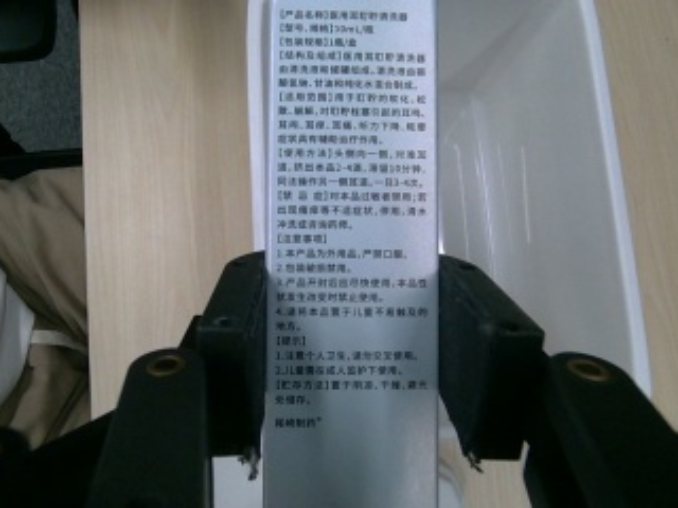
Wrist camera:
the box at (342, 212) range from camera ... 9cm
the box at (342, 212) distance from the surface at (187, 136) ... 30cm
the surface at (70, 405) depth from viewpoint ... 41cm
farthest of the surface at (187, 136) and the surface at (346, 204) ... the surface at (187, 136)
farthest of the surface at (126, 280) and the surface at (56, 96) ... the surface at (56, 96)
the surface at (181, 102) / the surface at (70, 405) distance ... 29cm
